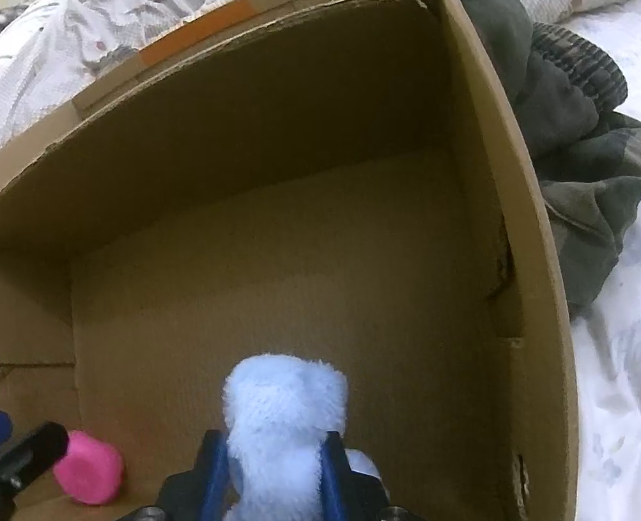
Prompt: What distance is the spot at column 514, row 513 from the camera at? Reply in plain English.
Response: From the viewpoint of this photo, the spot at column 514, row 513 is 11.1 cm away.

Prompt: Which one is more in the foreground, the spot at column 260, row 470 or the spot at column 16, row 266? Reply in plain English.
Response: Checking the spot at column 260, row 470 against the spot at column 16, row 266, the one with less depth is the spot at column 260, row 470.

Prompt: Work out which of the spot at column 54, row 425 and the spot at column 448, row 135 is closer to the camera. Reply in plain English.
Response: From the camera's viewpoint, the closer of the spot at column 54, row 425 and the spot at column 448, row 135 is the spot at column 54, row 425.

Prompt: camera to the spot at column 509, row 234 distance pls
Reply in plain English.
Response: Along the camera's viewing axis, the spot at column 509, row 234 is 10.2 cm out.

Prompt: Camera-to-spot at column 165, row 100 range? Reply in plain English.
Response: The spot at column 165, row 100 sits 12.8 cm from the camera.

